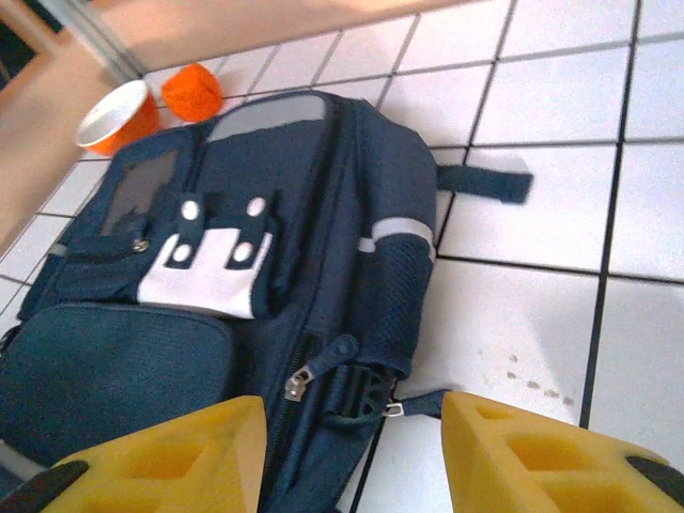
Find the distance between the white tiled table near column 556, row 95 and the dark strap near column 486, row 181. Measure in mm. Tell me briefly. Answer: Roughly 93 millimeters in a straight line.
Point column 581, row 454 and the white tiled table near column 556, row 95: which one is nearer to the camera? Answer in a sentence. Answer: Pretty sure it's point column 581, row 454.
Distance of the dark strap near column 486, row 181 from the lens? Measure in mm. Tell me briefly. Answer: Somewhere near 297 millimeters.
What is the depth value of point column 249, row 238? Measure in mm. Tell me briefly. Answer: Depth: 276 millimeters.
Is point column 291, row 24 in front of point column 98, row 86, as seen from the camera? Answer yes or no. Answer: yes
Point column 599, row 55 — depth? Measure in mm. Tell me briefly. Answer: Depth: 320 millimeters.
How far away from the viewer does point column 350, row 243 sit? Measure in mm. Answer in a sentence. Answer: Point column 350, row 243 sits about 263 millimeters away.
